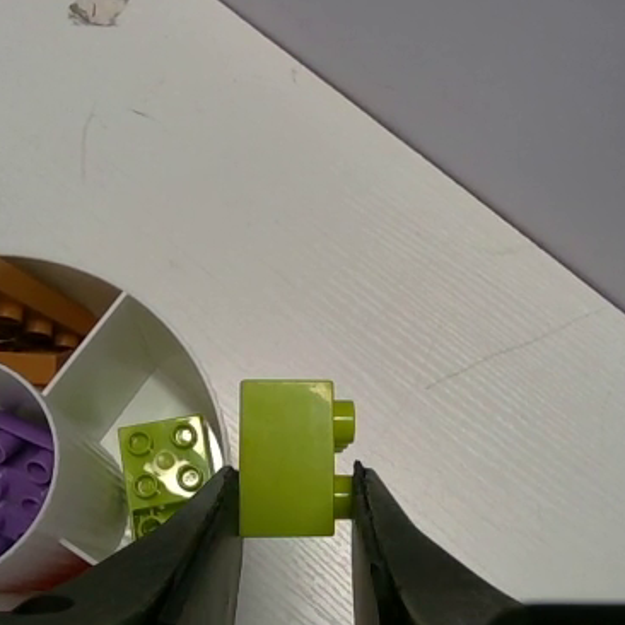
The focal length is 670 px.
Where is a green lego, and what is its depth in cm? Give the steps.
Location: (294, 426)
Edge pixels: (297, 381), (297, 535)
Size in the image = 535 - 381 = 154 px
Physical size ≈ 3.1 cm
Depth = focal length * physical size / size in the image = 670 * 3.1 / 154 = 13.5 cm
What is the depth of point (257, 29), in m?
0.361
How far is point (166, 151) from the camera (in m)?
0.336
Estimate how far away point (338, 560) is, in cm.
29.0
